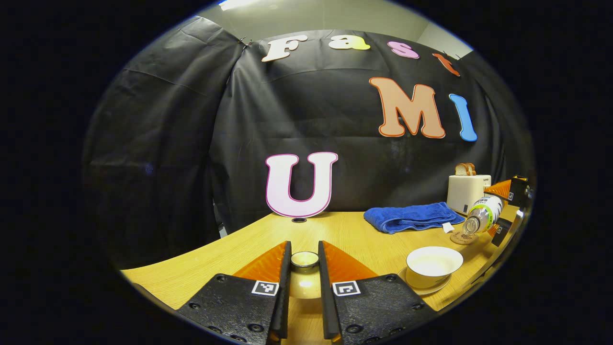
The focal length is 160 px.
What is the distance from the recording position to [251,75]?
2.343 ft

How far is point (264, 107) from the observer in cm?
71.6

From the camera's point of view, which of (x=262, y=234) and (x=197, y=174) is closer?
(x=262, y=234)

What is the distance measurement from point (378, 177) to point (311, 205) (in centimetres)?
32.7

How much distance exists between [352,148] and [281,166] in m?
0.335

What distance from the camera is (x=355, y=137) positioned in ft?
2.069

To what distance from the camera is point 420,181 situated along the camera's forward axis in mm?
576

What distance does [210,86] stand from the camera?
572 mm

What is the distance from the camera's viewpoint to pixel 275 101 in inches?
28.15

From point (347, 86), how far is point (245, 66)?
0.692m

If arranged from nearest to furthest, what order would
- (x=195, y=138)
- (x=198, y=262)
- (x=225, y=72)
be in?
(x=198, y=262)
(x=195, y=138)
(x=225, y=72)

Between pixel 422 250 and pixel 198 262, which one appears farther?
pixel 198 262

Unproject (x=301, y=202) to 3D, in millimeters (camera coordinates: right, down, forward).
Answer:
(-21, 131, 625)

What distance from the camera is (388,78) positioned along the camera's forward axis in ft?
1.694

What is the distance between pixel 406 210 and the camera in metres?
0.455

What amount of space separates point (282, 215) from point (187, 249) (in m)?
0.510

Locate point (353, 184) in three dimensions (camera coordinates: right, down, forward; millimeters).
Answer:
(207, 51, 659)
